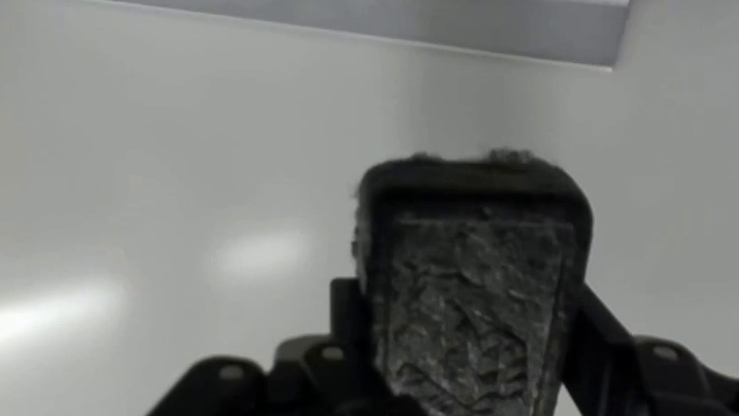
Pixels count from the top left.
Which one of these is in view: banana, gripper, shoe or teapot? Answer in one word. Gripper
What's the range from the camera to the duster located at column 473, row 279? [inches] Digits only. 5.5
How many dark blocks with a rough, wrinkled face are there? Just one
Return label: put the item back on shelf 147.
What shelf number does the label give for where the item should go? The label says the item should go on shelf 147.
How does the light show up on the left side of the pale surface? It shows up as soft, bright white patches of glare.
